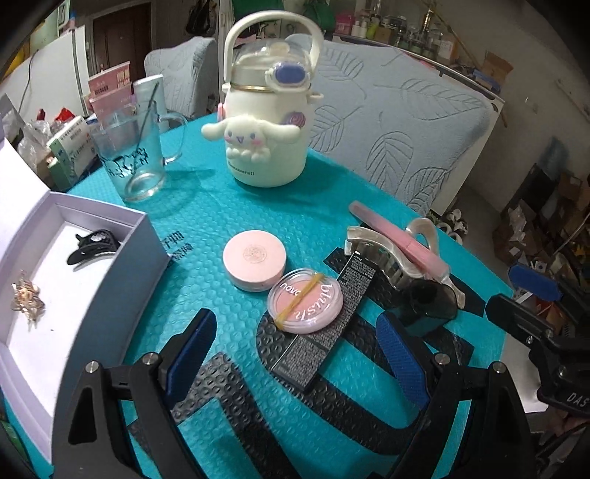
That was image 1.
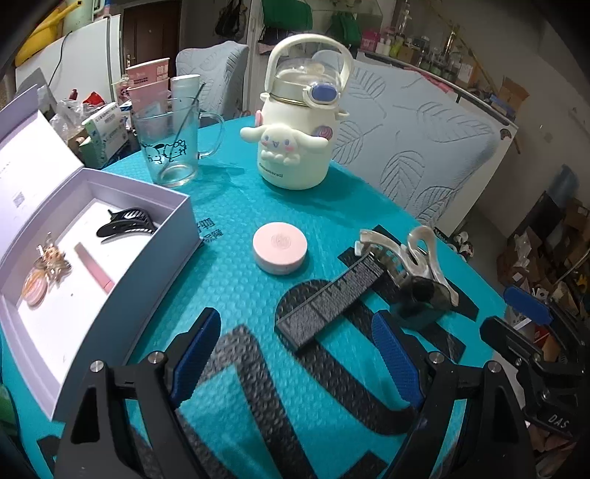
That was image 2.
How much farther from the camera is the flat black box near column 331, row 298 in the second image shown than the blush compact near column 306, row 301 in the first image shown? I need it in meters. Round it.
0.03 m.
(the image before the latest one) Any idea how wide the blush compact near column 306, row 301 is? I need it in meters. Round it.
Around 0.05 m.
